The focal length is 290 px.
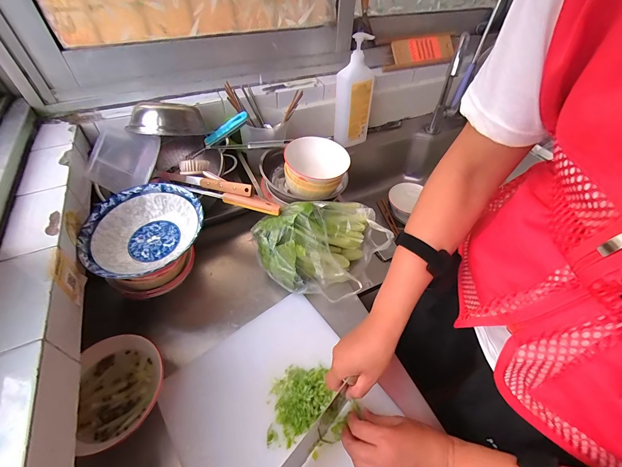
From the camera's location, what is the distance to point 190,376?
1.581 ft

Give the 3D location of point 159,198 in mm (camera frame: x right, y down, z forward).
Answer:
(-290, -67, 549)

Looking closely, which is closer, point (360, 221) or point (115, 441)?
point (115, 441)

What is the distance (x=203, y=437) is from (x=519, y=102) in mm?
591

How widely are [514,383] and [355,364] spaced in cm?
17.5

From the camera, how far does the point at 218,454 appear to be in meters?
0.429

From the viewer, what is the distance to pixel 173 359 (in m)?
0.544

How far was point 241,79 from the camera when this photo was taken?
792 mm

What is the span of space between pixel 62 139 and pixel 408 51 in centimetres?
99.0

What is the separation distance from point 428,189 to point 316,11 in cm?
70.8

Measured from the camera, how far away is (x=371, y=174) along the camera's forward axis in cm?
102.5

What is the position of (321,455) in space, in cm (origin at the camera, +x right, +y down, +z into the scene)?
(1.5, 31.7, 40.8)

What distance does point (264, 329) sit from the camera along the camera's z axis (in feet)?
1.795

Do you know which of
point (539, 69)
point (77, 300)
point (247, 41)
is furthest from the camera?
point (247, 41)

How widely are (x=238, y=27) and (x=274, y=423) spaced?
882mm

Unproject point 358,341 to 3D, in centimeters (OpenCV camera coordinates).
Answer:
(6.4, 14.5, 38.2)

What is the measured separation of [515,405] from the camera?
1.006 ft

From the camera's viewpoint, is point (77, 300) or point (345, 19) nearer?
point (77, 300)

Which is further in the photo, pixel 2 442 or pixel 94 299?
pixel 94 299

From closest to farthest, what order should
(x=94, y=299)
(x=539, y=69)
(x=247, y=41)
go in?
(x=539, y=69) < (x=94, y=299) < (x=247, y=41)

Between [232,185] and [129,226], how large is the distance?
206 mm

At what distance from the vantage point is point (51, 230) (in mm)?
430

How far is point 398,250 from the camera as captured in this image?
15.91 inches
